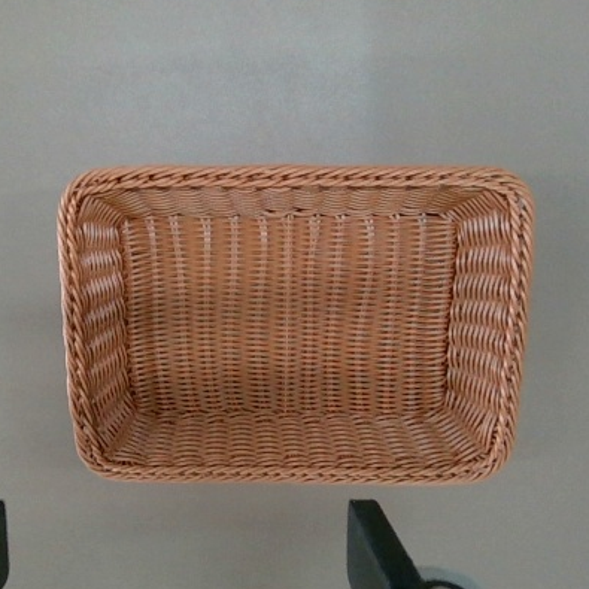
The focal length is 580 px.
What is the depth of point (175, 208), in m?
0.456
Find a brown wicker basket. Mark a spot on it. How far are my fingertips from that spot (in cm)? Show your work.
Where the fingertips would meet: at (178, 512), depth ≈ 16.4 cm
Brown wicker basket: at (300, 175), depth ≈ 40.9 cm
Ahead = object depth − fingertip depth = 40.9 − 16.4 = 24.5 cm
Right of the fingertips ≈ 7.1 cm
Down from the fingertips ≈ -14.6 cm
Straight-line distance = √(ahead² + right² + down²) = √(24.5² + 7.1² + (-14.6)²) = 29.4 cm
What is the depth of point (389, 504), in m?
0.520
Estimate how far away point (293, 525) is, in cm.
52.6
